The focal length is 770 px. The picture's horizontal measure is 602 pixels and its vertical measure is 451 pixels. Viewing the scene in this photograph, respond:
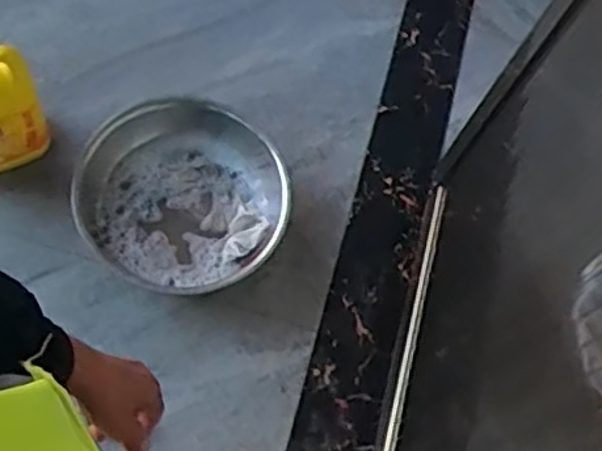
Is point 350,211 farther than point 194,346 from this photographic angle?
Yes

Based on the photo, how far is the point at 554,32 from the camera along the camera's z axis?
1.10 meters

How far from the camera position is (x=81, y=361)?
2.064ft

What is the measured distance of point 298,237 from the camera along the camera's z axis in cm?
159.0

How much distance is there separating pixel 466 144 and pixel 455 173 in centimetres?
6.0

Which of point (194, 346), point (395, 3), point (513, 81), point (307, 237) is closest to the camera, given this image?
point (513, 81)

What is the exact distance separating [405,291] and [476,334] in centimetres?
15.9

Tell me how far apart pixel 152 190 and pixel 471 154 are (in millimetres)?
643

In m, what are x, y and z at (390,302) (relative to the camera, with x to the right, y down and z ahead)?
(0.178, 0.153, 1.551)

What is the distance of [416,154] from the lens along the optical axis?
177.0 cm

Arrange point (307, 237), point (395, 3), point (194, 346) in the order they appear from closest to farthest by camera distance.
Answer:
1. point (194, 346)
2. point (307, 237)
3. point (395, 3)

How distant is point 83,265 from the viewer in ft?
4.96

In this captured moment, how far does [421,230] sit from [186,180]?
0.49 metres

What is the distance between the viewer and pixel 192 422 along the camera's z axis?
1.42 m

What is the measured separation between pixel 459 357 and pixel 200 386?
486mm

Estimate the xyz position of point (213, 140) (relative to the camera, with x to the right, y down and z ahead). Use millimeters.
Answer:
(-186, -179, 1622)

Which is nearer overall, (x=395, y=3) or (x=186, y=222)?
(x=186, y=222)

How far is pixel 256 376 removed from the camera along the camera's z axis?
145.4 centimetres

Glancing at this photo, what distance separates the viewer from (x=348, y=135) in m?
1.74

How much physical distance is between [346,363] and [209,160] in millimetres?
492

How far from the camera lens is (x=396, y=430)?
1394 mm

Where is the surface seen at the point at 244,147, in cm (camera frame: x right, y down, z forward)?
(-11.9, -16.5, 162.0)

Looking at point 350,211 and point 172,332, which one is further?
point 350,211
